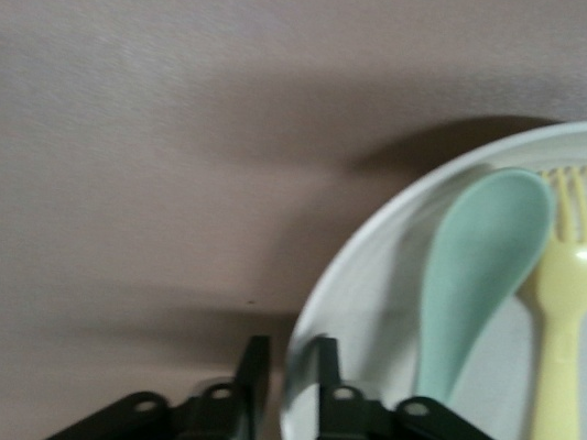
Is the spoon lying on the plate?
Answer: Yes, the spoon is lying on the plate.
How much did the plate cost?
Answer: Can't tell from the photo.
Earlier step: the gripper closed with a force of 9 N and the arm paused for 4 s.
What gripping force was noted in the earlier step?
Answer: The noted gripping force was 9 N.
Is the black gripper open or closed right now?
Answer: The gripper is open, with a gap between its fingers.
I want to know how far the surface at x=579, y=422 is from the fork at x=568, y=314. [centimetres] Number only.
Answer: 6.4
